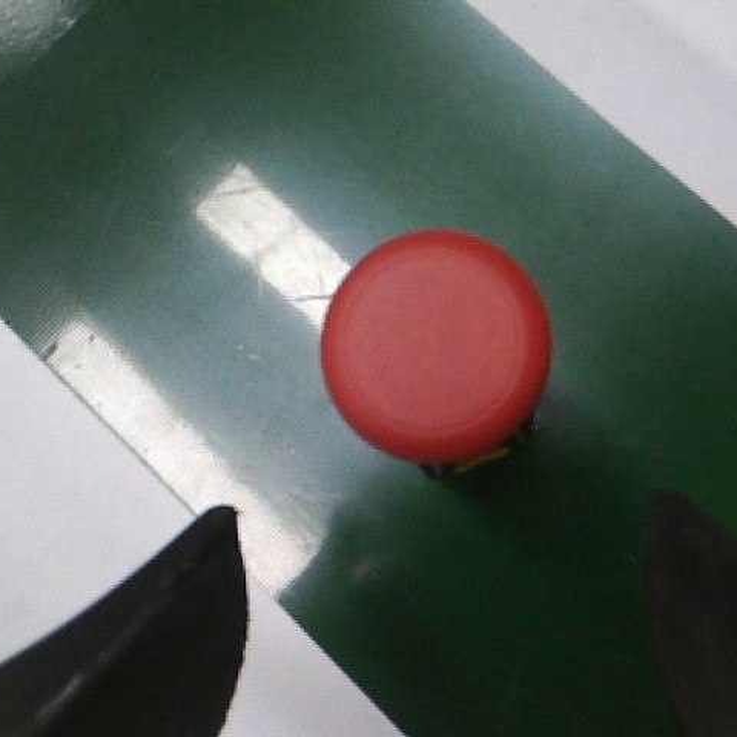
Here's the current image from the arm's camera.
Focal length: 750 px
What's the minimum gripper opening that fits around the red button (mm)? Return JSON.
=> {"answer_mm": 32}
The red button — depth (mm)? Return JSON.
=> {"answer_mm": 104}
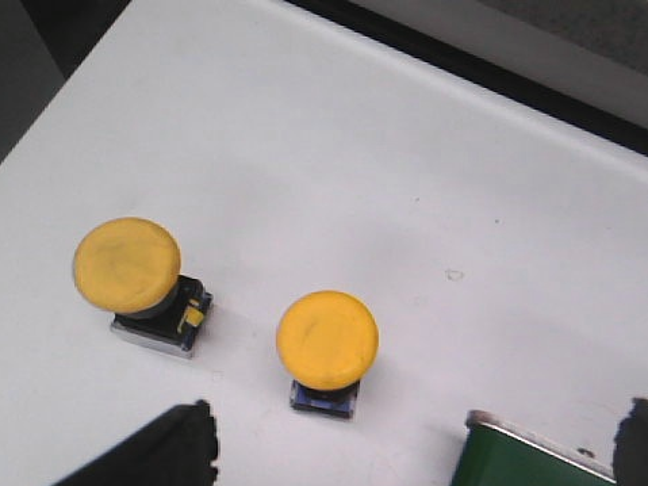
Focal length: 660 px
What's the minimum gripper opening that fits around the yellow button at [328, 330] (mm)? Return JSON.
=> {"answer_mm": 37}
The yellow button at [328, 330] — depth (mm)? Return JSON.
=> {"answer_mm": 247}
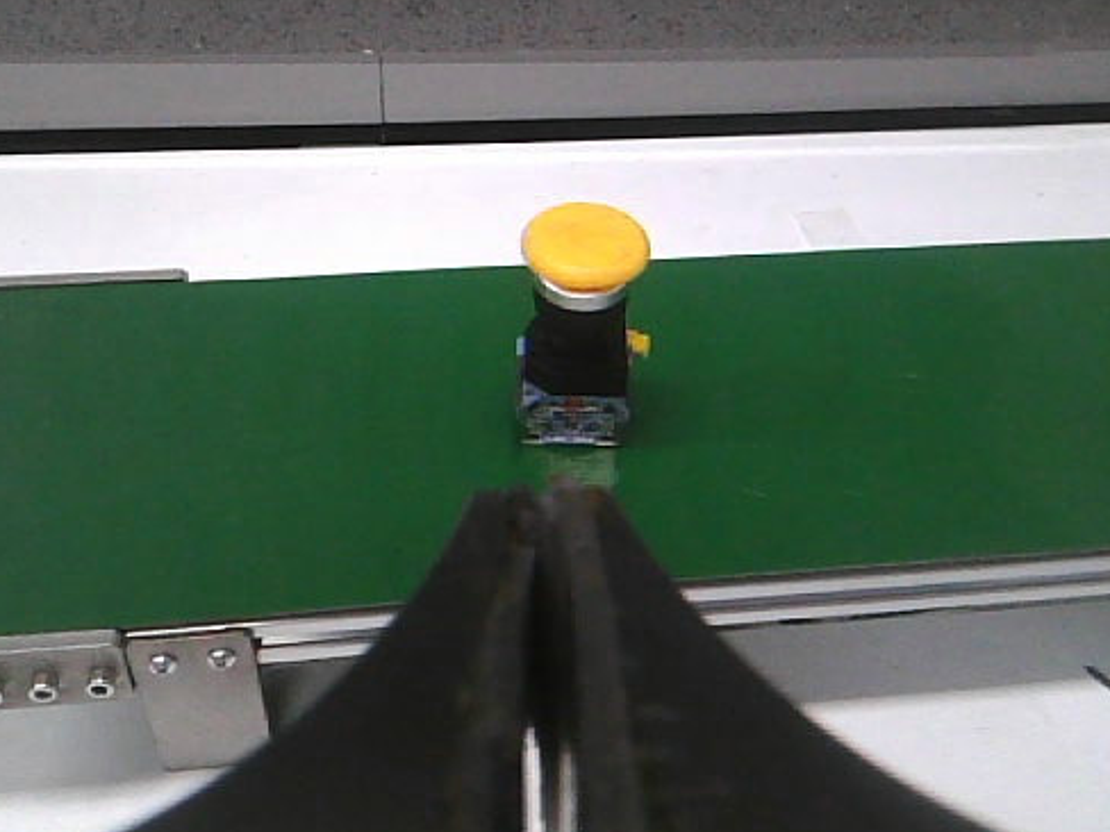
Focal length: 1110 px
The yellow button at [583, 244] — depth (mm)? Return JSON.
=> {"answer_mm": 314}
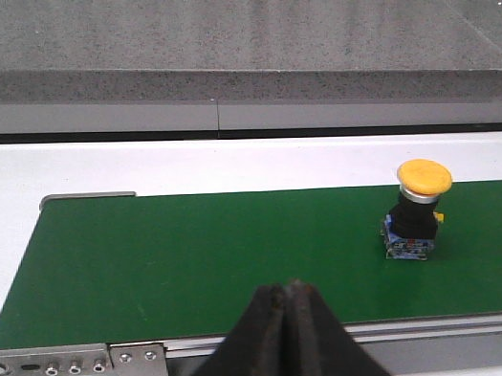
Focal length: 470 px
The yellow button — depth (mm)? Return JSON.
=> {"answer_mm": 330}
